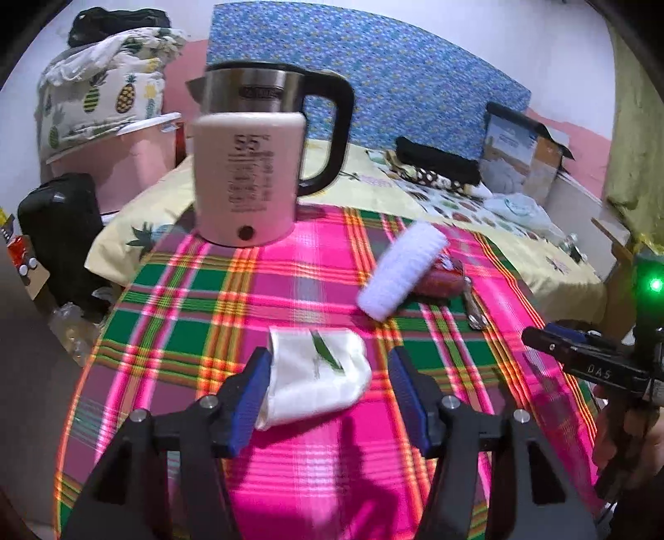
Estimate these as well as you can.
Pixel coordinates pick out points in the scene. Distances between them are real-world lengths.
What's the length of the vector from point <115, 204> to point <452, 173>? Don't use digits.

one hundred thirty-four centimetres

What's the length of the vector from point <165, 393> to point <202, 292>? Don't use digits.

eleven centimetres

What's the length of the vector from point <229, 226> to point <360, 247>? Don't use digits.

seventeen centimetres

